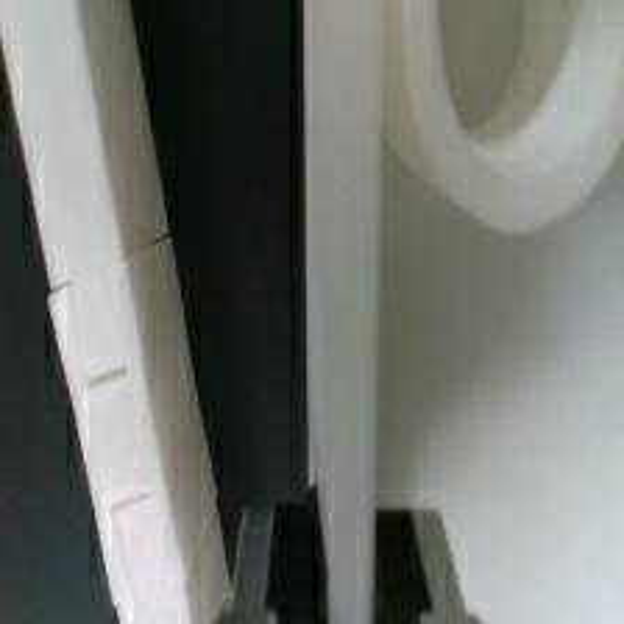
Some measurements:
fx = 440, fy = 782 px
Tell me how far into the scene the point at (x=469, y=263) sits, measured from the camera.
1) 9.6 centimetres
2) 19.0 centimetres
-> 1)
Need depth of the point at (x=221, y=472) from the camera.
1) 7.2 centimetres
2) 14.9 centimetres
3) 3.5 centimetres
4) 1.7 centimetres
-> 2)
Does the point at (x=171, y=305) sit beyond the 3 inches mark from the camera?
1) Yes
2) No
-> 1)
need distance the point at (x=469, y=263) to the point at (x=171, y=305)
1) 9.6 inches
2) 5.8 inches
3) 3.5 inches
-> 3)
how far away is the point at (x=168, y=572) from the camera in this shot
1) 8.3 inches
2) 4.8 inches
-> 2)
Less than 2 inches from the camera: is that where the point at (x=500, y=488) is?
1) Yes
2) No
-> 2)
